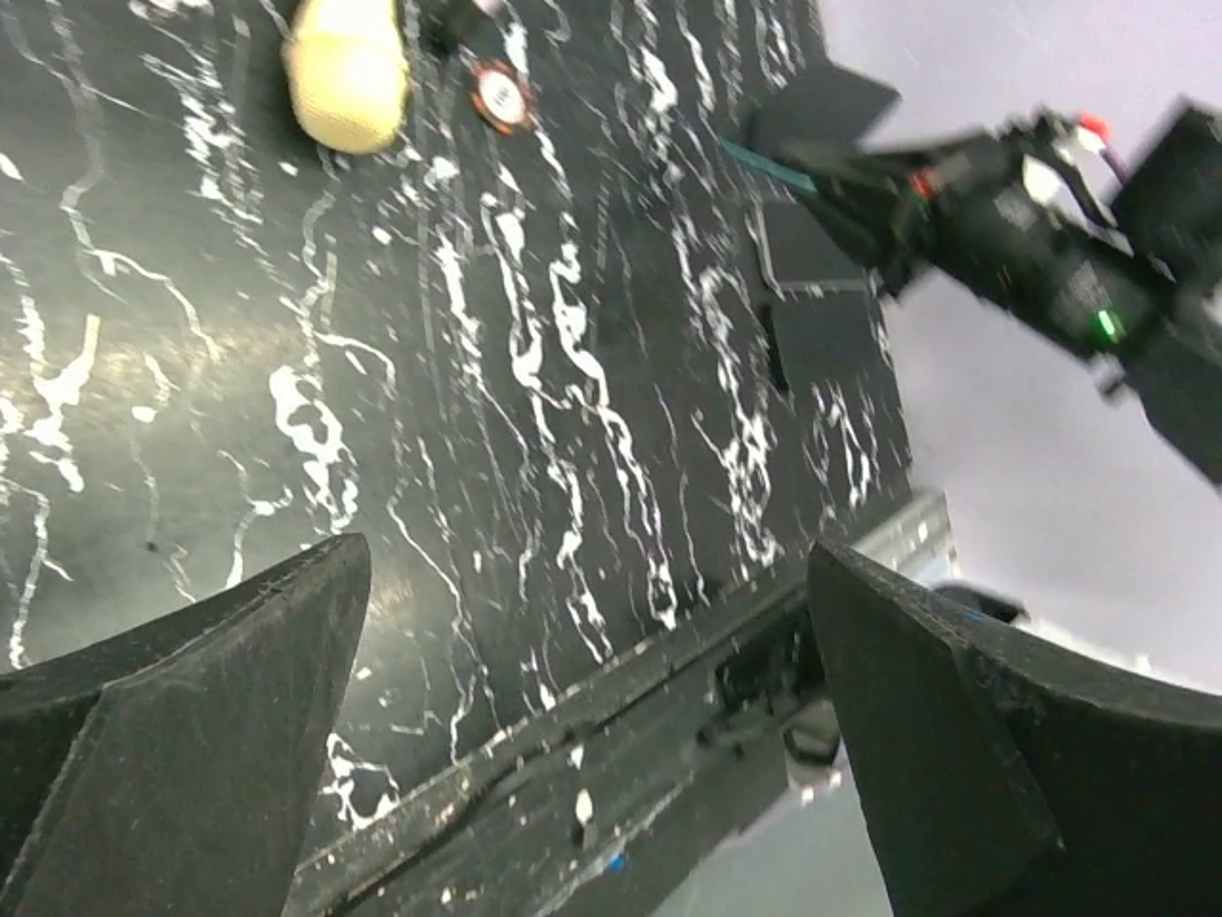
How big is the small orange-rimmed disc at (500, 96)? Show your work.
True size ≈ 4.0 cm
Opposite edges: (493, 61), (508, 132)
Apparent size = √((508 − 493)² + (132 − 61)²) = 73 px
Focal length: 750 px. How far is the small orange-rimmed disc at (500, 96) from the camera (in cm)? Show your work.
Distance from the camera = focal length × true size / apparent size = 750 × 4.0 / 73 = 41.1 cm
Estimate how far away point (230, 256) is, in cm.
30.9
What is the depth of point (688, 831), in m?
0.470
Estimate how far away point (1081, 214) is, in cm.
38.1
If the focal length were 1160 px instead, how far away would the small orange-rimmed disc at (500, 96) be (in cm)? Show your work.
Distance from the camera = focal length × true size / apparent size = 1160 × 4.0 / 73 = 63.6 cm
